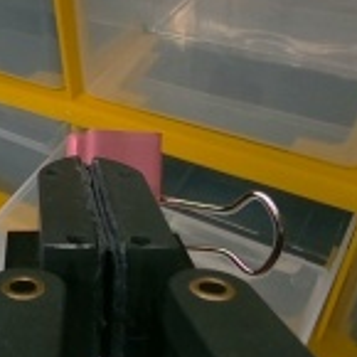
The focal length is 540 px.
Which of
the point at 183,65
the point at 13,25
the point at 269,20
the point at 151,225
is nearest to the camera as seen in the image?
the point at 151,225

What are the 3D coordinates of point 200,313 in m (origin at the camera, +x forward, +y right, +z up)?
(0.069, 0.002, -0.017)

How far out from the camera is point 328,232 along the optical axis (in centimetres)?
22.1

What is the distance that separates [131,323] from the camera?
0.267 feet

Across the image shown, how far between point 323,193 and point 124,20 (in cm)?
9.4

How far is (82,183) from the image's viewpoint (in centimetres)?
10.6

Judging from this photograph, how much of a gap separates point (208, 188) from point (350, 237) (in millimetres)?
60

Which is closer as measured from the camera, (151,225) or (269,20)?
(151,225)

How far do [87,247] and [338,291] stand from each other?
6.94 inches

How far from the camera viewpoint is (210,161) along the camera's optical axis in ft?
0.72

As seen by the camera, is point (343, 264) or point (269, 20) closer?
point (269, 20)

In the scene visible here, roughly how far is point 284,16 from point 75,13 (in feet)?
0.26

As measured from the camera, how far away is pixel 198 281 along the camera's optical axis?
0.08m

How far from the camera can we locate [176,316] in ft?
0.23

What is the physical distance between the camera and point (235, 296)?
74 millimetres

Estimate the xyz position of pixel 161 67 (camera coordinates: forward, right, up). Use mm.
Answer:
(208, -7, 42)

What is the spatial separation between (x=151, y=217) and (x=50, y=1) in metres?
0.15

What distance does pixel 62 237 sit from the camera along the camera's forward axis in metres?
0.08

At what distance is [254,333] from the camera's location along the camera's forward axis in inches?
2.64

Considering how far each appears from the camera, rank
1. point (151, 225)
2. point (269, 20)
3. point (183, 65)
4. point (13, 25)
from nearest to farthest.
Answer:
point (151, 225)
point (269, 20)
point (183, 65)
point (13, 25)

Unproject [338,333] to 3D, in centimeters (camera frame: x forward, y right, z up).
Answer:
(25.9, 6.7, -6.8)

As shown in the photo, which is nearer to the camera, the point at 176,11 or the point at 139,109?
the point at 176,11
